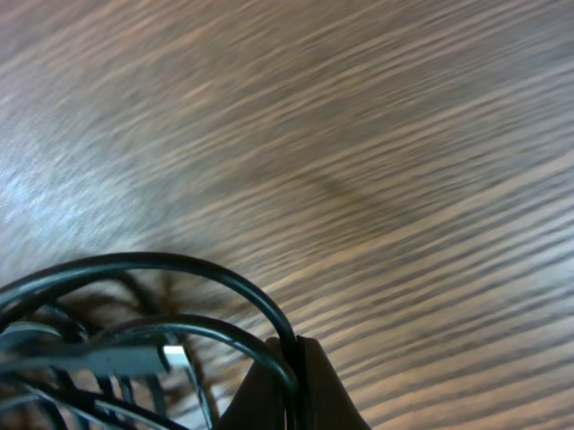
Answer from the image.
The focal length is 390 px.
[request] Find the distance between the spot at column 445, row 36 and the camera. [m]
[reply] 0.105 metres or so.
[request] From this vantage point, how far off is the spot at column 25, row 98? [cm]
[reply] 11.9 centimetres.
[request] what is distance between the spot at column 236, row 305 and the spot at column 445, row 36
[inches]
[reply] Around 4.0 inches, point to point.
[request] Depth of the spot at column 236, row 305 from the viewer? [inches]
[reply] About 5.0 inches.
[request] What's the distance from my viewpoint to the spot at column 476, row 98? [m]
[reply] It's roughly 0.107 metres from the lens.
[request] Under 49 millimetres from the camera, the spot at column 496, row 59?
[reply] nope
